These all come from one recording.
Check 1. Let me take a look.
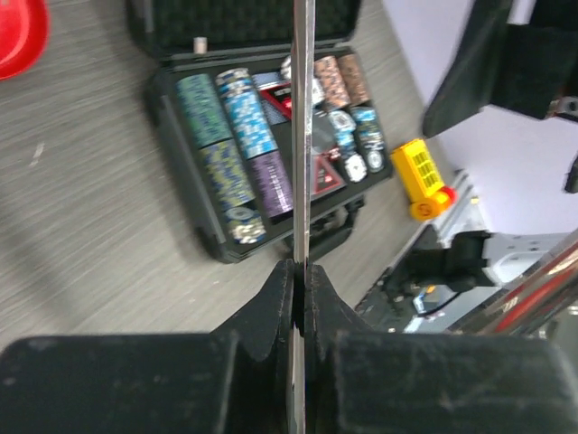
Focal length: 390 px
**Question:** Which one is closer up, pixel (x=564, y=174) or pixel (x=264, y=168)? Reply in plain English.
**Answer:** Pixel (x=264, y=168) is closer to the camera.

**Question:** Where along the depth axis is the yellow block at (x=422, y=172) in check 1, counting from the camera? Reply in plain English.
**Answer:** The depth is 69.1 cm.

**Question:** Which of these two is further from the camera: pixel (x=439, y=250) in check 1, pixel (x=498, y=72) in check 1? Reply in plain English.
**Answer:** Pixel (x=439, y=250) in check 1 lies farther out.

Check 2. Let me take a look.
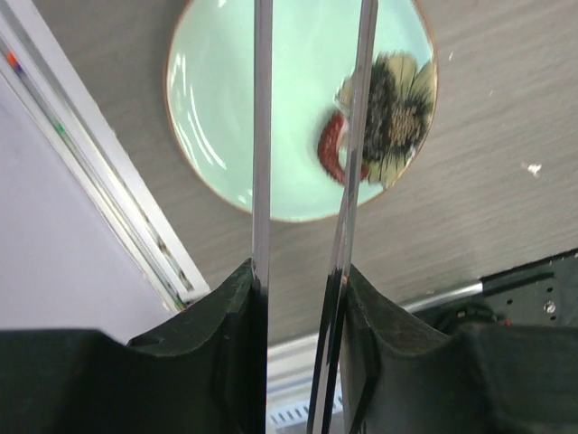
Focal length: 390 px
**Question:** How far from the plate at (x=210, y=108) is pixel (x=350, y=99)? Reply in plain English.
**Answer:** The distance is about 10.7 cm.

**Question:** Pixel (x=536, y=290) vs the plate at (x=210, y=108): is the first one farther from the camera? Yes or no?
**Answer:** yes

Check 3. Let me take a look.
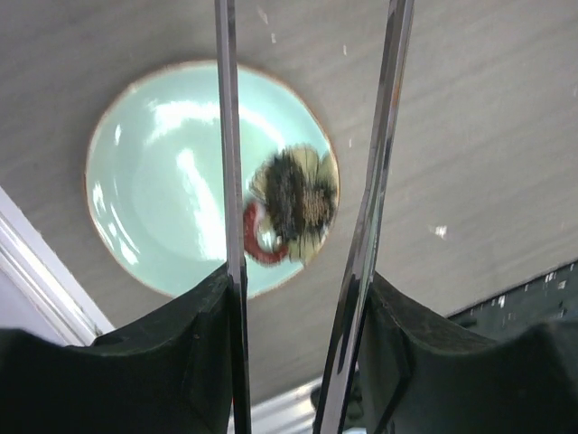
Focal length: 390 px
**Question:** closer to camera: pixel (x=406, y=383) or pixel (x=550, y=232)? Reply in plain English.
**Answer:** Pixel (x=406, y=383), it seems.

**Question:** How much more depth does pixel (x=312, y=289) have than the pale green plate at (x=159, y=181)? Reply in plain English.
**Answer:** 6.3 cm farther.

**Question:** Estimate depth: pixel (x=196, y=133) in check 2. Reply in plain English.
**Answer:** Estimated at 30.1 cm.

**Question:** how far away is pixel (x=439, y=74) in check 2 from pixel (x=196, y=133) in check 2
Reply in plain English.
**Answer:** Approximately 19.2 cm.

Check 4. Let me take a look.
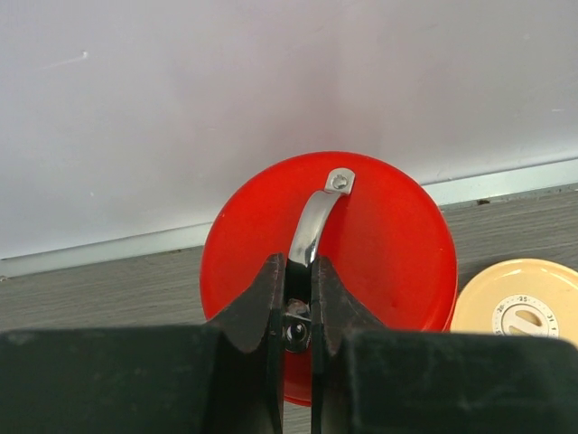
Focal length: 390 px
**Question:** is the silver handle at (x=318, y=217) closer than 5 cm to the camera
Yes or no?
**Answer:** no

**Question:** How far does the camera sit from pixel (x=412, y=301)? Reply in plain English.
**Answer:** The camera is 12.7 cm from pixel (x=412, y=301).

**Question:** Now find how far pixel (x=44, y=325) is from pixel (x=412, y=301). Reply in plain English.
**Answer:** Roughly 34.0 cm in a straight line.

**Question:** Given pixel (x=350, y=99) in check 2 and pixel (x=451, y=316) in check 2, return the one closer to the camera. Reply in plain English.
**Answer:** Pixel (x=350, y=99) in check 2, by the look of it.

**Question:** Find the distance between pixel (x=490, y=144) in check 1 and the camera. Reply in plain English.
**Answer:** Roughly 80.5 cm from the viewpoint.

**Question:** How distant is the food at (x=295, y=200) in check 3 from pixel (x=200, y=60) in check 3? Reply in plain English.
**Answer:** I'd say 13.0 cm.

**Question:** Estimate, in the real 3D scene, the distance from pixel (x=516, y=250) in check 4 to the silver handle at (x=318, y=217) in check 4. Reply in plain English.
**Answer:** Around 23.0 cm, point to point.

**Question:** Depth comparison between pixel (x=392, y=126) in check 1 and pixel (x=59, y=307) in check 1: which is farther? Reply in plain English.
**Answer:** Pixel (x=392, y=126) in check 1 is further away.

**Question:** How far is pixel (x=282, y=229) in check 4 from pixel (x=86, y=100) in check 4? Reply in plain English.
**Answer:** I get 13.7 cm.

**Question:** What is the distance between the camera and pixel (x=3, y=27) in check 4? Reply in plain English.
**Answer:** Estimated at 16.6 cm.

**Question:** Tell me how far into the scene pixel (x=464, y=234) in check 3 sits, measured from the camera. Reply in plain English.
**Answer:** Around 37.4 cm.

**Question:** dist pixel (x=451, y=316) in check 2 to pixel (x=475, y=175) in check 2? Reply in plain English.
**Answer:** Somewhere around 14.6 cm.

